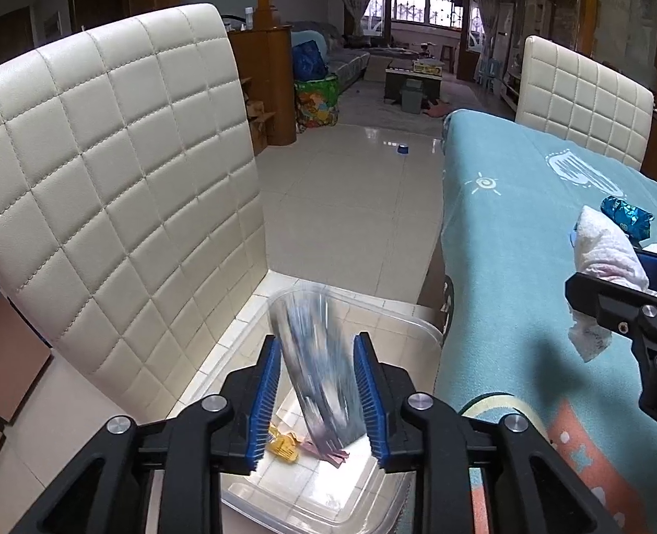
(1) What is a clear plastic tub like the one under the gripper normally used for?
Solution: It is normally used for holding or storing things.
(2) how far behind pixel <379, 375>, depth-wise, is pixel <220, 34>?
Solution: ~23.5 centimetres.
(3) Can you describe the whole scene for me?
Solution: A gripper with blue ridged pads is above a clear plastic tub holding a few small wrapped items, with a blurry shiny packet between its jaws. Next to it is a table with a blue patterned cloth, with pale quilted chairs around it. Behind them, a tiled floor leads to a cluttered living area with a barred window.
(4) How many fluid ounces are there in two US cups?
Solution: 16 fluid ounces
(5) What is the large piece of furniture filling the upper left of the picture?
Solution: It is a chair with a tall, padded backrest.
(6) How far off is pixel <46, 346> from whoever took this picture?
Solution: ~87.9 centimetres.
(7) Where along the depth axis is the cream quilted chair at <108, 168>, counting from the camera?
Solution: ~25.5 centimetres.
